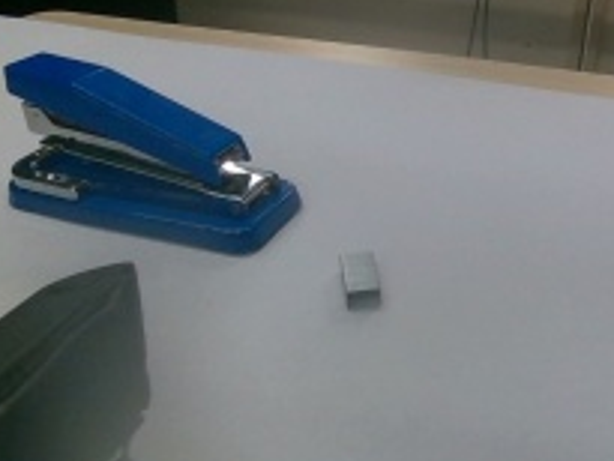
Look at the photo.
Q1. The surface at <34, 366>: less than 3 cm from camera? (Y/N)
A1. N

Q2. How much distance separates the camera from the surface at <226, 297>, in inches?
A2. 9.8 in

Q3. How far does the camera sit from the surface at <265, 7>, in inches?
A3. 65.1 in

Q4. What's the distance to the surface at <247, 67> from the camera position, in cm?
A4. 46.1 cm

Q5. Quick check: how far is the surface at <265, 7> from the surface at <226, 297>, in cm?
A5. 152.1 cm

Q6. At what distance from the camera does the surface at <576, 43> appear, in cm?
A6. 139.5 cm

